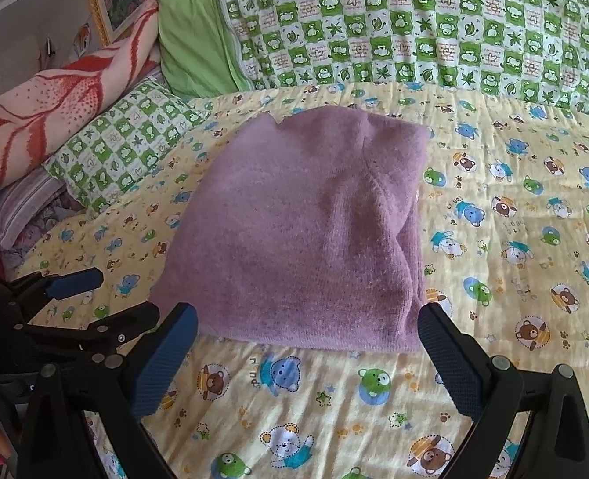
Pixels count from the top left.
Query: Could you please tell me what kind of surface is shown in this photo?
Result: It is a soft surface, apparently a bed, covered with a sheet printed with cartoon animals.
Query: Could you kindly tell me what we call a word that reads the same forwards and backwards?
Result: A palindrome
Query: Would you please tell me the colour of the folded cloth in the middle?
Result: The folded cloth is a dusty pinkish purple.
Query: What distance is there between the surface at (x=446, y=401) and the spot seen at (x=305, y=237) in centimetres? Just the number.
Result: 15.3
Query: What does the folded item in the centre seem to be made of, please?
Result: Soft, fuzzy fabric
